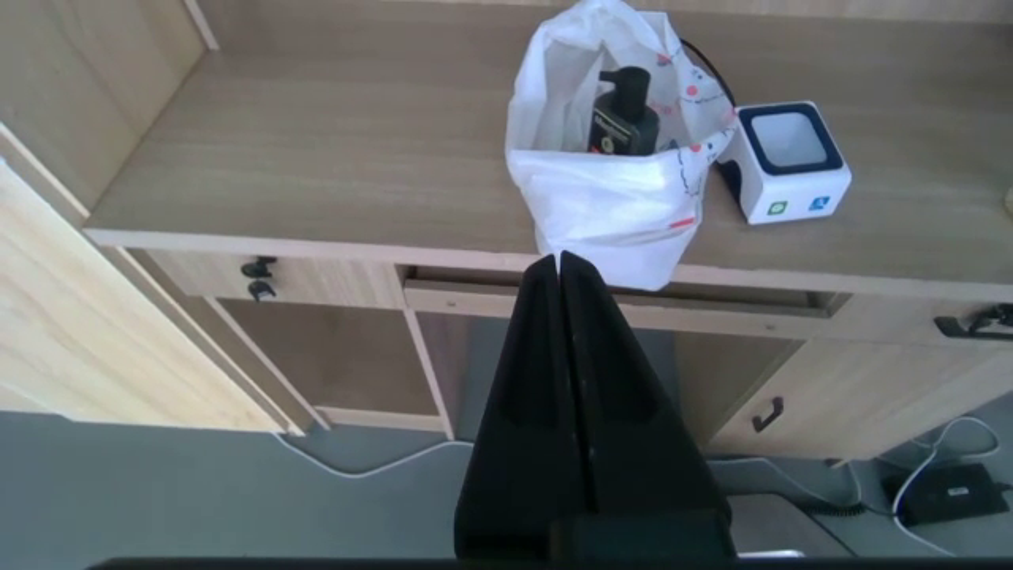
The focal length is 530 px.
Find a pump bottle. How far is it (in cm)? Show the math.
Location: (622, 116)
Endpoints: (594, 110), (654, 110)
Apparent span = 654 - 594 = 60 px
Actual span ~ 5.5 cm
Distance = focal length * actual span / apparent span = 530 * 5.5 / 60 = 48.6 cm
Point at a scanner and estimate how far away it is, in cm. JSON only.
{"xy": [787, 159], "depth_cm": 51.5}
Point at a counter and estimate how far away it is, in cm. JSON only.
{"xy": [317, 143], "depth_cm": 61.2}
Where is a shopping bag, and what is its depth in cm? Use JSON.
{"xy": [610, 174], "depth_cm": 44.2}
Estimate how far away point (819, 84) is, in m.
0.676
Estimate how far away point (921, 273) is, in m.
0.511
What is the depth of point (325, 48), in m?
0.723
